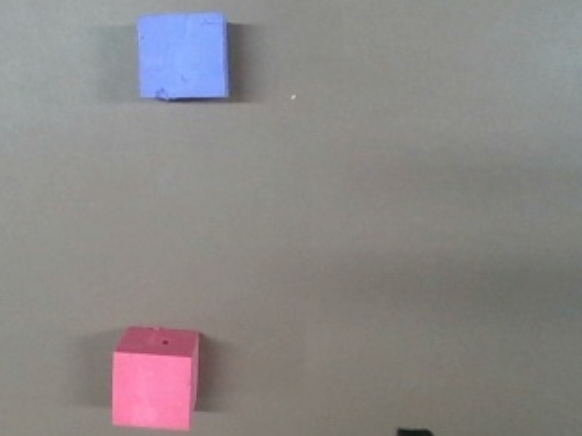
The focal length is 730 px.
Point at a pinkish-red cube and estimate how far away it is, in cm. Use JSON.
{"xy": [156, 360], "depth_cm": 54.8}
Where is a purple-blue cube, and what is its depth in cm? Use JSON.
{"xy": [180, 45], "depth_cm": 51.4}
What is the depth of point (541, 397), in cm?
59.6
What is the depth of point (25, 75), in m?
0.582
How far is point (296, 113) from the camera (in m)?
0.575
